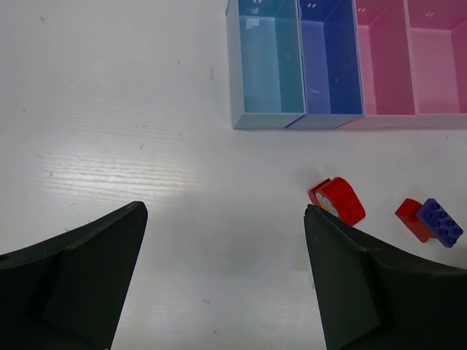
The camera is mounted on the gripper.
**Question:** What about the lego located at (432, 214), within 200 millimetres of the jaw tips? Return JSON.
**Answer:** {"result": false}

**Question:** Where's the light blue bin located at (263, 33) relative to the claw, left or right? Return JSON.
**Answer:** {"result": "right"}

**Question:** In the direction the gripper is pointing, how far off is the light blue bin located at (263, 33)? (in millimeters) Return JSON.
**Answer:** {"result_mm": 328}

